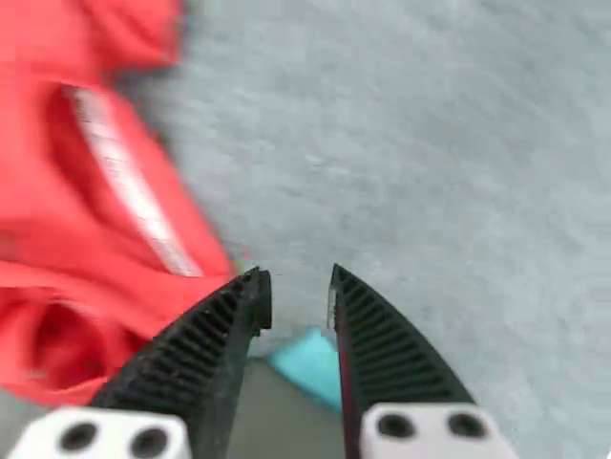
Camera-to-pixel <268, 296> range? Its depth is about 5.0 inches.
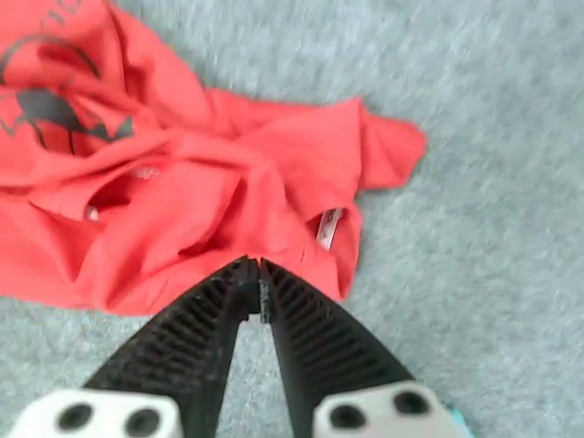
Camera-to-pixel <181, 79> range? Its depth is about 9.0 inches.
